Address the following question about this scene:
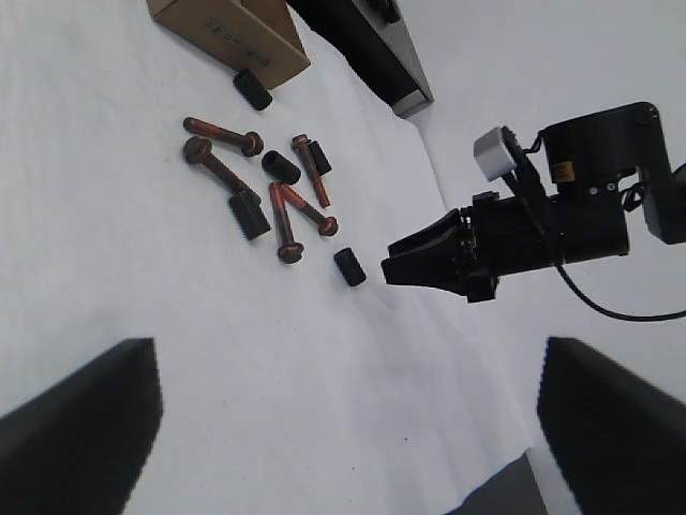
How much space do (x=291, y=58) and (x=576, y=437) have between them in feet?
1.401

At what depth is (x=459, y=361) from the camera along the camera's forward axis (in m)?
0.654

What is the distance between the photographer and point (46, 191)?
245 mm

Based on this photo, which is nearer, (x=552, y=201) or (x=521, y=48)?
(x=552, y=201)

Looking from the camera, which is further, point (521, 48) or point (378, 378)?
point (521, 48)

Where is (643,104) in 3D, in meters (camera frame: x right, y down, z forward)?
(0.204, -0.089, 0.365)

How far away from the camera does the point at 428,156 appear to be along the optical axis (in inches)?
38.94

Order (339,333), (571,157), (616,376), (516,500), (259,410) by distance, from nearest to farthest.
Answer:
1. (616,376)
2. (259,410)
3. (571,157)
4. (339,333)
5. (516,500)

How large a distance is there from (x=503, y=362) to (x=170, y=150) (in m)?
0.668

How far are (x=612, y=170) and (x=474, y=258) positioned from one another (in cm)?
11.0

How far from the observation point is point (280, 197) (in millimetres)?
422

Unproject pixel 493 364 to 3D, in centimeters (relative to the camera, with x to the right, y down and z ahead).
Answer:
(22.1, 19.2, 78.6)

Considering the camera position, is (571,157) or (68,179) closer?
(68,179)

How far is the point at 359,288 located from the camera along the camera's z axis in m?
0.491

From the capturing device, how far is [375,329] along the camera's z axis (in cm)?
48.5

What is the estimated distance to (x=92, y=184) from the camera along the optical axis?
27.0 centimetres

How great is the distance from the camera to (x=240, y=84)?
449 mm

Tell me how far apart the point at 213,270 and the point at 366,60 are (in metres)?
0.613

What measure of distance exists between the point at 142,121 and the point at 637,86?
30.10 inches

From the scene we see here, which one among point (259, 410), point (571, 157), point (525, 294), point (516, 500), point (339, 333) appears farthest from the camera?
point (525, 294)

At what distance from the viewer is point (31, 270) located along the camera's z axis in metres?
0.222

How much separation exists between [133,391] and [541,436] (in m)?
0.791

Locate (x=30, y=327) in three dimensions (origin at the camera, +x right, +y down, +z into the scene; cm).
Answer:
(-12.4, 3.7, 21.2)
